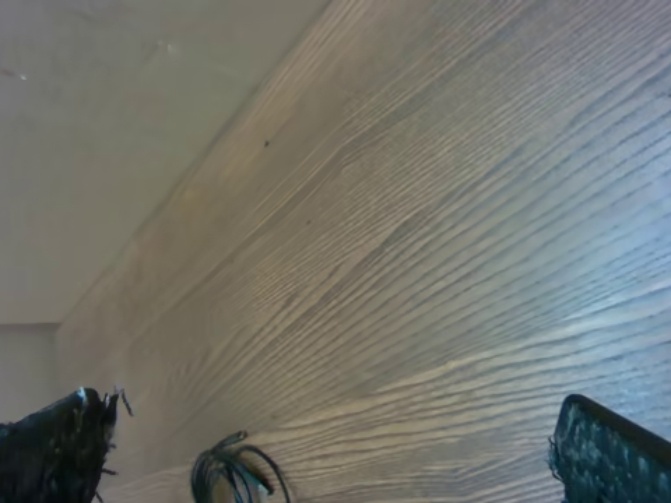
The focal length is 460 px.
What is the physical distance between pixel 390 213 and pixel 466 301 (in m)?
0.10

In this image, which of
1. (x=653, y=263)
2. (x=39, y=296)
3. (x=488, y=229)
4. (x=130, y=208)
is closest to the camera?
(x=653, y=263)

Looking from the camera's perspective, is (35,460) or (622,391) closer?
(35,460)

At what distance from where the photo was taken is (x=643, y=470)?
0.07 meters

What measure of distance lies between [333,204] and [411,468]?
0.24 metres

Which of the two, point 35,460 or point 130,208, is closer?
point 35,460

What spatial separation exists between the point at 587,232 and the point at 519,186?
0.182 ft

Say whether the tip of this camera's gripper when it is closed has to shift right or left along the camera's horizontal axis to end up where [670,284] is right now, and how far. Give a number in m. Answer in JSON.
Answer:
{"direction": "right", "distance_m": 0.187}

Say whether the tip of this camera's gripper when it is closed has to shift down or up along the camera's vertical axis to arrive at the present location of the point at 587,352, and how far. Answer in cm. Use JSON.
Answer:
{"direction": "down", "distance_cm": 2.8}

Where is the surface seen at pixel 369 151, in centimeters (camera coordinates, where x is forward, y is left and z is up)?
(41.2, -3.1, 9.1)

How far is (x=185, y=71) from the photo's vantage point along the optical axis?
1.644 feet

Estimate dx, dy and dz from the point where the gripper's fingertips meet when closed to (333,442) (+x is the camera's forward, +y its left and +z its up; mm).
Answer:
(329, 2, -144)

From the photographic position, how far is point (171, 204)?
0.68 metres

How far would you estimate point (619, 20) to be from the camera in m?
0.28

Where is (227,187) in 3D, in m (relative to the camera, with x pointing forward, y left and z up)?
(0.575, 0.137, 0.081)

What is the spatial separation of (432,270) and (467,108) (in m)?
0.13

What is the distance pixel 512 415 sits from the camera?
1.014 ft

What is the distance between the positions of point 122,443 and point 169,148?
0.50 meters

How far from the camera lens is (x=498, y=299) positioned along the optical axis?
1.052 ft

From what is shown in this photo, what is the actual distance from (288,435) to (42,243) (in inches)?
21.31

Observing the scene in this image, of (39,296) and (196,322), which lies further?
(39,296)

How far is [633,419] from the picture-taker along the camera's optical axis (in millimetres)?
260

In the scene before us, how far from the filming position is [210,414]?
575 mm

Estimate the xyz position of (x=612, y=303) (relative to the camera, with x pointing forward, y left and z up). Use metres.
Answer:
(0.270, -0.167, -0.032)

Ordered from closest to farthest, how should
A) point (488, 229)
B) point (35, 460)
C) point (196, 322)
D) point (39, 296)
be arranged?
1. point (35, 460)
2. point (488, 229)
3. point (196, 322)
4. point (39, 296)

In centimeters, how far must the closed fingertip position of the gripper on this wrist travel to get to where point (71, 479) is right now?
5.1

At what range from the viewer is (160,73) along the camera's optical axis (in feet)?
1.62
